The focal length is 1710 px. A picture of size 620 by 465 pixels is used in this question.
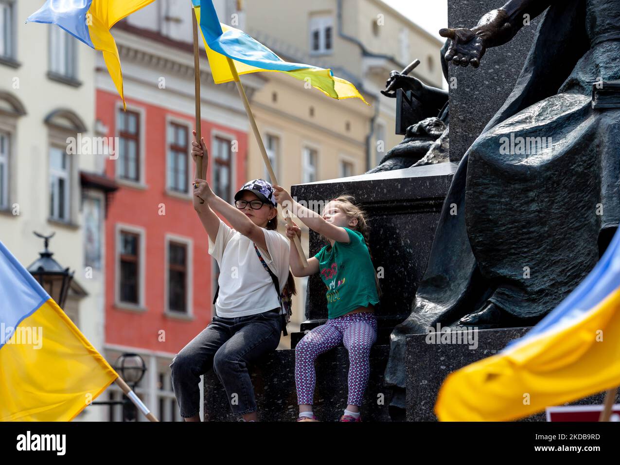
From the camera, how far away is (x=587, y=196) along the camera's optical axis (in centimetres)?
687

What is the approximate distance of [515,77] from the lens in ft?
28.2

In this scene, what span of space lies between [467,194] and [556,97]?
0.62 metres

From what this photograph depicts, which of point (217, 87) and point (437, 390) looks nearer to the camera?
point (437, 390)

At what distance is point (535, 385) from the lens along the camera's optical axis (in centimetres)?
433

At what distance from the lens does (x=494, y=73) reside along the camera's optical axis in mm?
8626

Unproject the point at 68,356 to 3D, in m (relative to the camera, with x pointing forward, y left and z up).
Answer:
(6.76, 0.96, -0.49)

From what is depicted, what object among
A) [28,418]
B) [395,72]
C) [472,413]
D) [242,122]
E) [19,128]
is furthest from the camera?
[242,122]

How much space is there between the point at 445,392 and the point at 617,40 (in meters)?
3.32

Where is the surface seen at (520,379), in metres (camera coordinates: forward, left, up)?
(4.29, -0.53, -0.37)

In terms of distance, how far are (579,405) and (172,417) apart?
101 ft

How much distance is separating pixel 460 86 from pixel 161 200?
96.2 ft

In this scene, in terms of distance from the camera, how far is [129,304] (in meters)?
36.2

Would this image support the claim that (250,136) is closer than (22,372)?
No

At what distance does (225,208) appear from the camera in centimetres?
744

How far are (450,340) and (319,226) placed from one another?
92cm

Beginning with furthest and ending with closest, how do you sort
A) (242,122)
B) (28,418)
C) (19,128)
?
(242,122)
(19,128)
(28,418)

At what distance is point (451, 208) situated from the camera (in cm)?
741

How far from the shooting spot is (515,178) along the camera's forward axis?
694cm

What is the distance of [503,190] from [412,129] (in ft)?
6.45

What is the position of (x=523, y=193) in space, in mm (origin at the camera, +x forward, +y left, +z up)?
(6950, -869, 159)

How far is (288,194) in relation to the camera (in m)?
7.33
